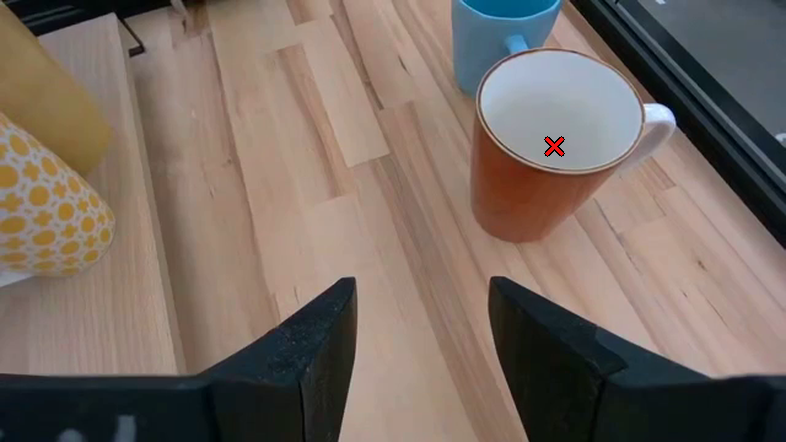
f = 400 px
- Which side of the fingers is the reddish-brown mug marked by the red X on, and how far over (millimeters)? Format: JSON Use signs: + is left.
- {"left_mm": -78}
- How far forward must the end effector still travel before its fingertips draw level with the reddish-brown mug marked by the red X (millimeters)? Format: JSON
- {"value_mm": 126}
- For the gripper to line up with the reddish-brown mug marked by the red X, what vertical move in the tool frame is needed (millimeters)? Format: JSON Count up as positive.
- {"up_mm": 17}
